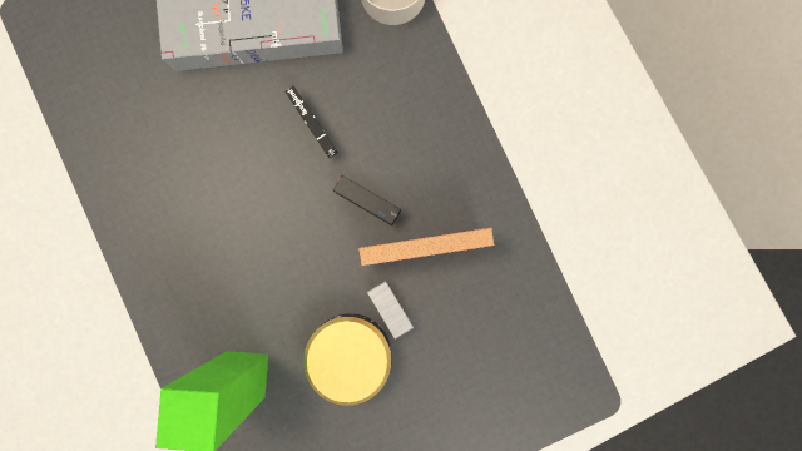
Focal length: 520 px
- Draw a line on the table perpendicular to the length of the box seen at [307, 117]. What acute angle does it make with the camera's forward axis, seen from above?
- 56°
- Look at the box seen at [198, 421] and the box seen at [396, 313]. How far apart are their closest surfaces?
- 120 millimeters
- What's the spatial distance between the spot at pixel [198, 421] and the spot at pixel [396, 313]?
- 205 millimeters
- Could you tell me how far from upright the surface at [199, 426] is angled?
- 90°
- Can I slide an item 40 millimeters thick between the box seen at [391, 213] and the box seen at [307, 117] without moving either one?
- No
